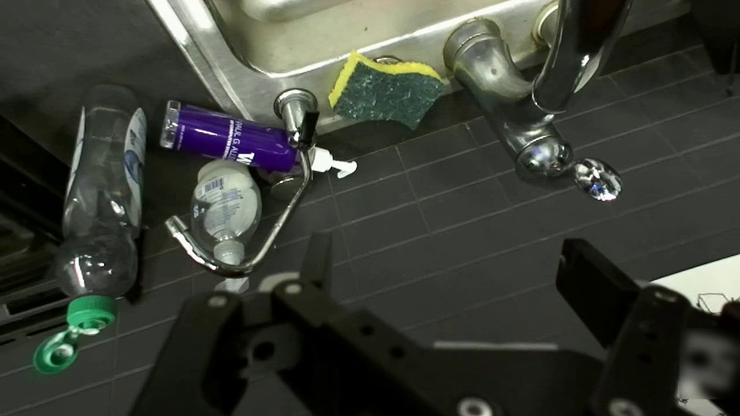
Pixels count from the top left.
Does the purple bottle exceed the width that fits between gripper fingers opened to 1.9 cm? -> yep
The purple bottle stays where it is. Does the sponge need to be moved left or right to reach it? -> left
